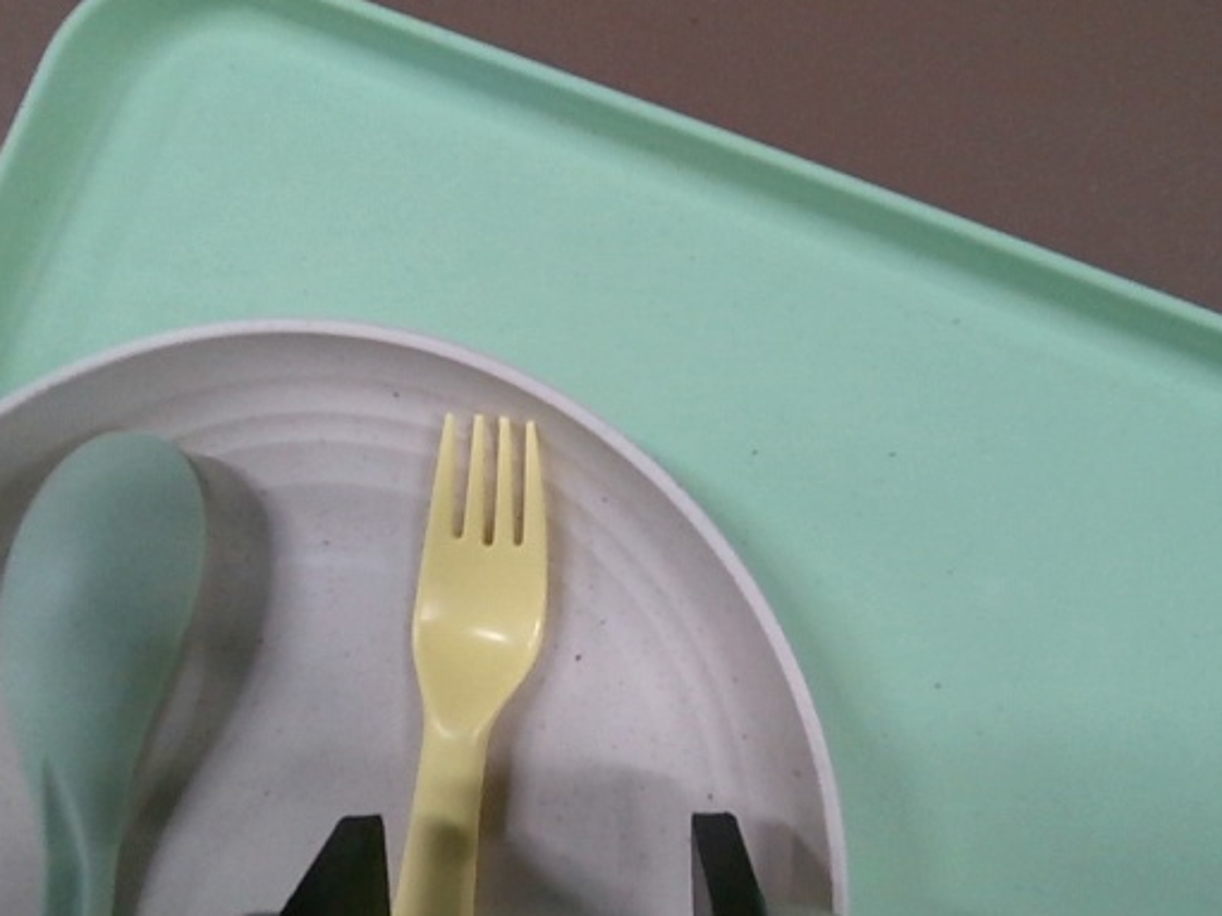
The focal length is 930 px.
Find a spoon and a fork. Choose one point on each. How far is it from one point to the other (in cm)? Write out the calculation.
Spoon: pixel (106, 556), depth ≈ 15.0 cm
Fork: pixel (479, 613), depth ≈ 16.4 cm
Offset across the image ≈ 6.0 cm
Depth offset = 16.4 - 15.0 = 1.4 cm
Total distance = sqrt(offset across the image^2 + depth offset^2) = sqrt(6.0^2 + 1.4^2) = 6.2 cm
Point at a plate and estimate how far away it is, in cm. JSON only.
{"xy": [658, 711], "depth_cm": 17.1}
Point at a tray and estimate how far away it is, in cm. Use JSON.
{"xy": [1036, 501], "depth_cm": 18.3}
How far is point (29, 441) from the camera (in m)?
0.160
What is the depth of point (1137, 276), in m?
0.188
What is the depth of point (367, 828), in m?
0.153
